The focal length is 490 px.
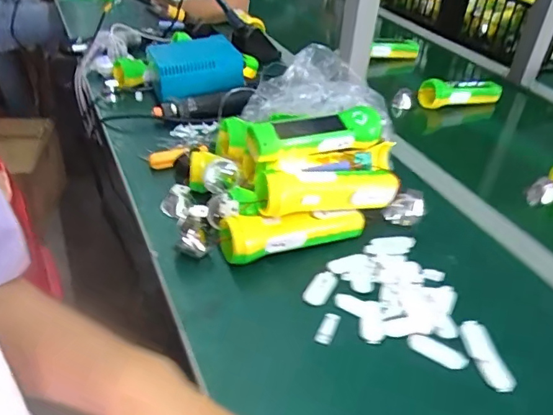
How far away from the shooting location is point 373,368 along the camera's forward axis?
46.0 centimetres

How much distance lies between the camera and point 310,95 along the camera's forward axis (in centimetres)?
72.9

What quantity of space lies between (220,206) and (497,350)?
32.0 centimetres

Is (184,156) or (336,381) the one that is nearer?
(336,381)

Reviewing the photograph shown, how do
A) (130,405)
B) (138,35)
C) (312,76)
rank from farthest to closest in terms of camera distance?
(138,35) → (312,76) → (130,405)

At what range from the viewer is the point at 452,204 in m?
0.689

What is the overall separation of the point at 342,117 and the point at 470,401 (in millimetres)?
340

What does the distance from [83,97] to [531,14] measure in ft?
3.390

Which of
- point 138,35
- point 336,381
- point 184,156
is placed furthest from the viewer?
point 138,35

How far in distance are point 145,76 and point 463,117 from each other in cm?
62.3

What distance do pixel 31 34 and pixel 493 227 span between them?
1648 mm

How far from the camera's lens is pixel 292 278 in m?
0.538

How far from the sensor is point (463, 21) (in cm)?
142.7

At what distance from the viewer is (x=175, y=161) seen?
0.682 meters

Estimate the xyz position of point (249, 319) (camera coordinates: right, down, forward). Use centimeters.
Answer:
(-2.7, 11.1, 48.9)

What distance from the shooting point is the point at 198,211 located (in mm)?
588

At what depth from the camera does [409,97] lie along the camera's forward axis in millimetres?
995

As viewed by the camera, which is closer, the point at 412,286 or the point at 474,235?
the point at 412,286

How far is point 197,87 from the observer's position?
832 mm

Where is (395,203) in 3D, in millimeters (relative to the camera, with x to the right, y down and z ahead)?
(143, -5, 596)

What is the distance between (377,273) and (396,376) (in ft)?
0.410

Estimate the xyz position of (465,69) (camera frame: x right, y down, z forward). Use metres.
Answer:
(0.537, -0.390, 1.399)

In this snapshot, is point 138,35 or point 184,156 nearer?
point 184,156
